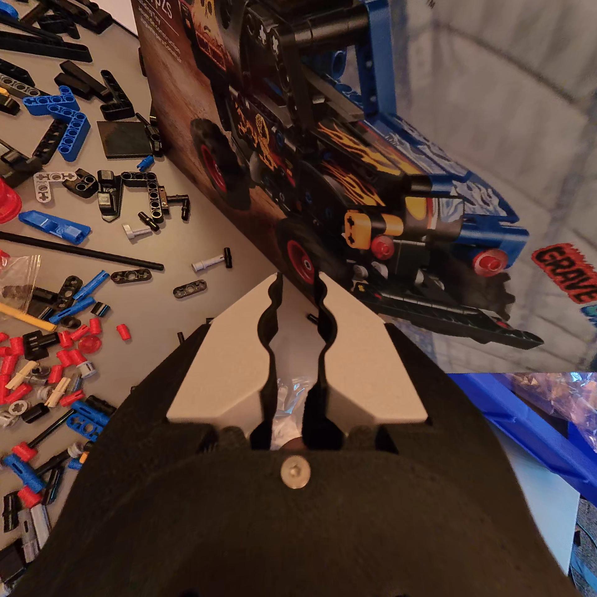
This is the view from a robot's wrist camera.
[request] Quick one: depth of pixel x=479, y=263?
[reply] Its depth is about 9 centimeters.
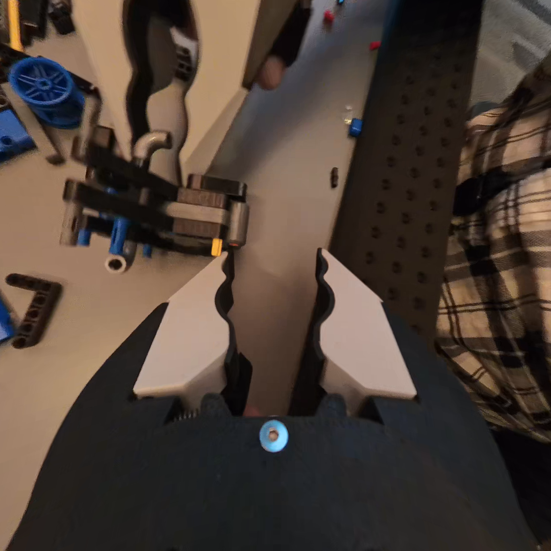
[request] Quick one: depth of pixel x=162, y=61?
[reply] Its depth is about 13 centimeters.
